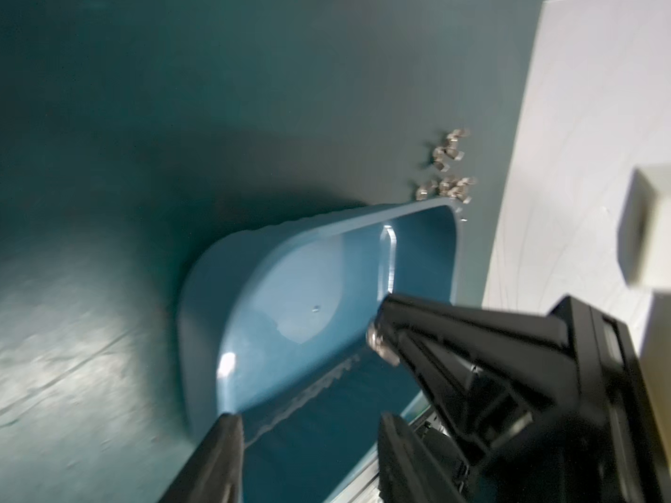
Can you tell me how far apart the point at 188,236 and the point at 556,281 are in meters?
0.715

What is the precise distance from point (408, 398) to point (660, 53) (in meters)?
0.695

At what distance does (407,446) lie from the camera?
0.079 meters

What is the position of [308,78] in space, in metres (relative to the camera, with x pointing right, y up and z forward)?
(-0.018, 0.103, 0.202)

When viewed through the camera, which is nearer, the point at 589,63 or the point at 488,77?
the point at 488,77

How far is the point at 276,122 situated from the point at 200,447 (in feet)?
0.535

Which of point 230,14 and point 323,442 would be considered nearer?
point 230,14

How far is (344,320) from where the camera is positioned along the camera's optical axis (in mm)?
280

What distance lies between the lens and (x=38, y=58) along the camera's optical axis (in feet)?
0.344

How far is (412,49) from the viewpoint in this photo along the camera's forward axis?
0.952ft

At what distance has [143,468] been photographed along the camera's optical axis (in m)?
0.161

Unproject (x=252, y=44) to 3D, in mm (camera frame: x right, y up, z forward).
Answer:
(-45, 104, 168)

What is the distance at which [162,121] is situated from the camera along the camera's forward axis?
0.458ft

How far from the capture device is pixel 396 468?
82 mm

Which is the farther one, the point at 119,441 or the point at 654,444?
the point at 119,441

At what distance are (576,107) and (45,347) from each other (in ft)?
2.662

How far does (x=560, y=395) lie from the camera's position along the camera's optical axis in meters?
0.125

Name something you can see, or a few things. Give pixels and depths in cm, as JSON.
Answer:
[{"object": "nut", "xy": [377, 338], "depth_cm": 18.1}]
